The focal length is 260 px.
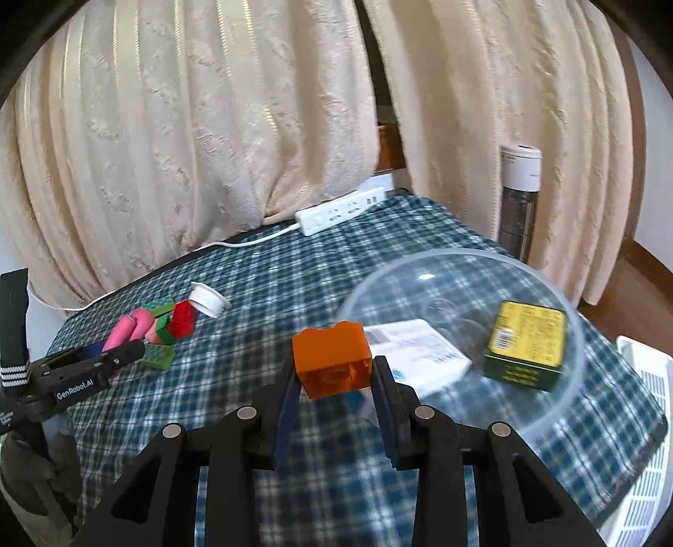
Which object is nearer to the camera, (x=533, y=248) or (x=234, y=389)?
(x=234, y=389)

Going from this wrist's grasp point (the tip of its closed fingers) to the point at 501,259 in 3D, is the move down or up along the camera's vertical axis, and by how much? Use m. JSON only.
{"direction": "up", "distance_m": 0.077}

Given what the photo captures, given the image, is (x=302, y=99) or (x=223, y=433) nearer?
(x=223, y=433)

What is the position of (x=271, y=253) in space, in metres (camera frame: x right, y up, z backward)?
(-0.120, 0.076, -0.450)

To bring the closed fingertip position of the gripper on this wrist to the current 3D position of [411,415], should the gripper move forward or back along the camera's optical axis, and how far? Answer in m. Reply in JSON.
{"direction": "back", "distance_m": 0.052}

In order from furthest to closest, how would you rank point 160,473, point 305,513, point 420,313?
point 420,313, point 305,513, point 160,473

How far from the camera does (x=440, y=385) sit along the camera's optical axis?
0.169 metres

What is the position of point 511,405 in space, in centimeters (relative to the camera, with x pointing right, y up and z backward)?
(13.5, -8.5, -15.6)

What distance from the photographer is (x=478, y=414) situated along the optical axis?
16.2 centimetres

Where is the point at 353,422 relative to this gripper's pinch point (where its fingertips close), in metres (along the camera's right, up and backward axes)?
(0.011, -0.061, -0.053)

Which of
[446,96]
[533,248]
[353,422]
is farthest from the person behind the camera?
[533,248]

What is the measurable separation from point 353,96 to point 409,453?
0.471m

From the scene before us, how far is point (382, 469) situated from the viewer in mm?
147

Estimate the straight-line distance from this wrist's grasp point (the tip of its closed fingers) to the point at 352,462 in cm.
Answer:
8.7

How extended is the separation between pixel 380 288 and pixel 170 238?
52.2cm

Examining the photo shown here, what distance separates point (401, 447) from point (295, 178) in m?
0.544

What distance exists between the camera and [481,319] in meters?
0.230

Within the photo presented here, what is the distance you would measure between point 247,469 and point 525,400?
0.202 meters

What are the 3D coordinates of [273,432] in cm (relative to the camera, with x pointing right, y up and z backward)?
(-2.0, -4.3, -7.1)

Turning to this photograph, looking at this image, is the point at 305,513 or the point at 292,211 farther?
the point at 292,211

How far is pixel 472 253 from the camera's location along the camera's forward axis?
269 mm

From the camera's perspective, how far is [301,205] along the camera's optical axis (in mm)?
465

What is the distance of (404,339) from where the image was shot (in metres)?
0.193

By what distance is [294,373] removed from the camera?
10.4 cm

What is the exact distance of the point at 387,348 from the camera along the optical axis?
0.595ft

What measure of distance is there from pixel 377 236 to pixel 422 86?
375 mm

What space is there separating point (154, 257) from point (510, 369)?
0.735 m
